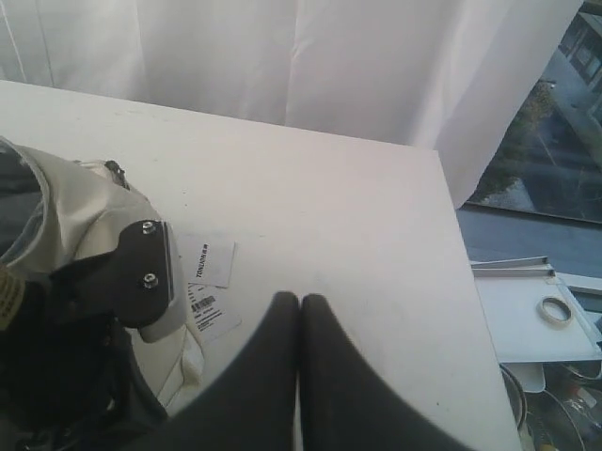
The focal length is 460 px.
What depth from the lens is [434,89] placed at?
78.4 centimetres

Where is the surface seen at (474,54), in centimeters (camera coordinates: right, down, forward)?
(26.6, -22.9, 71.3)

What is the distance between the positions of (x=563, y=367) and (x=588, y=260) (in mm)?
538

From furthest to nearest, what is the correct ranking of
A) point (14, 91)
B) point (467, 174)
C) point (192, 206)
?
point (467, 174), point (14, 91), point (192, 206)

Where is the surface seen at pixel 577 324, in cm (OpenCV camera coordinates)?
(78.2, 33.7, 132.1)

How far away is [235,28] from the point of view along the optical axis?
719mm

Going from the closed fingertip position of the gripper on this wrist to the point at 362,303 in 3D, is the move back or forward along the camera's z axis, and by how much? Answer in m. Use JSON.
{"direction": "forward", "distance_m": 0.413}

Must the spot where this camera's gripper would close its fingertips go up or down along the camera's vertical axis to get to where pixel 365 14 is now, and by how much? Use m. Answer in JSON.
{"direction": "up", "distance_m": 0.315}

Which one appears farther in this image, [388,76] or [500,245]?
[500,245]

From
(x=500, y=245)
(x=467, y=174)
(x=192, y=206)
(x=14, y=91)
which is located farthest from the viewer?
(x=500, y=245)

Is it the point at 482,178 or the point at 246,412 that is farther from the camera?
the point at 482,178

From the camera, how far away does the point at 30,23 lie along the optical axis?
0.751 metres

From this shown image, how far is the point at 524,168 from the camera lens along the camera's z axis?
77.67 inches

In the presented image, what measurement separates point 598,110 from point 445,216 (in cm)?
228.8

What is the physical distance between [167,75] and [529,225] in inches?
57.88

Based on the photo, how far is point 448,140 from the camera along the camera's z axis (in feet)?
2.715

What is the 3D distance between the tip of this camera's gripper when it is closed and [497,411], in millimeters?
429

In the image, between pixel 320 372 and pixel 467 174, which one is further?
pixel 467 174

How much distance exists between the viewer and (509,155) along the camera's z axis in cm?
202.6

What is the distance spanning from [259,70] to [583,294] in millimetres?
1320

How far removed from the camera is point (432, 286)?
566 mm

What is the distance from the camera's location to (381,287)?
1.815 feet

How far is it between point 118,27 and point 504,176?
163.8 cm

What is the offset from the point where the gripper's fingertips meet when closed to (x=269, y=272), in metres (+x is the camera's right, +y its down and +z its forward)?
(-0.035, 0.048, 0.426)

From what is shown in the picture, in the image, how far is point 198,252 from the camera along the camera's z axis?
552mm

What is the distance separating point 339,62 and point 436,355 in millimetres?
472

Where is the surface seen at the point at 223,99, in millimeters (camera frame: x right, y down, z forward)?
(-133, -185, 810)
